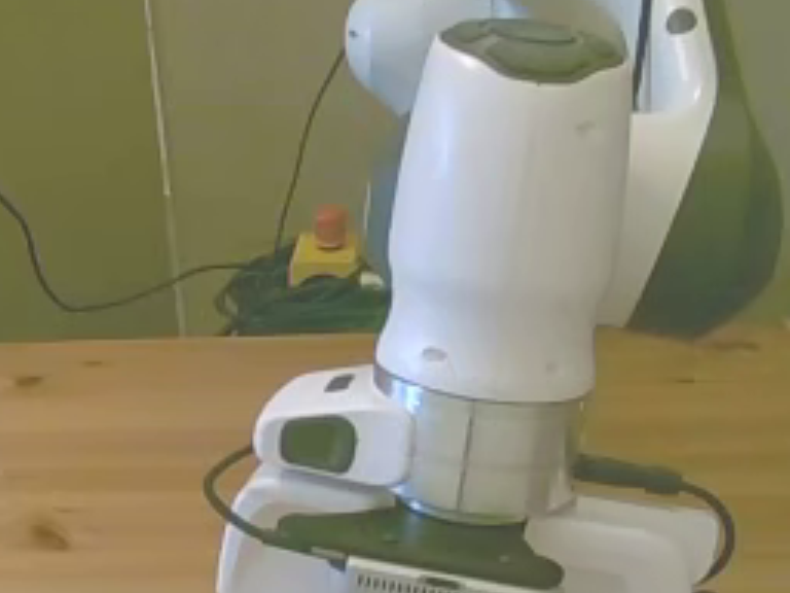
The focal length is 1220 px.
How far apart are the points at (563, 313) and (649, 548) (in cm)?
10.3
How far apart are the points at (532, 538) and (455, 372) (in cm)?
8.3
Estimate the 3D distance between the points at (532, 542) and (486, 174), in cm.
15.1
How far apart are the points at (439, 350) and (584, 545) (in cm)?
10.1
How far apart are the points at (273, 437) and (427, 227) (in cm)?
10.5
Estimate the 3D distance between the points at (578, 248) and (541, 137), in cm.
4.2
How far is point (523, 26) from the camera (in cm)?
45.6
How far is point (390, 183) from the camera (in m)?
0.50
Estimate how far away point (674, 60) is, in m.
0.56
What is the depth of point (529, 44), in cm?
43.1
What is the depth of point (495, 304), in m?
0.44
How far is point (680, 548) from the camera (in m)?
0.48
